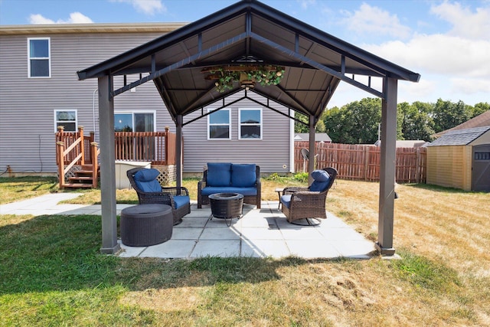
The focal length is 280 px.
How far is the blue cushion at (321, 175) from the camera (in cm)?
565.6
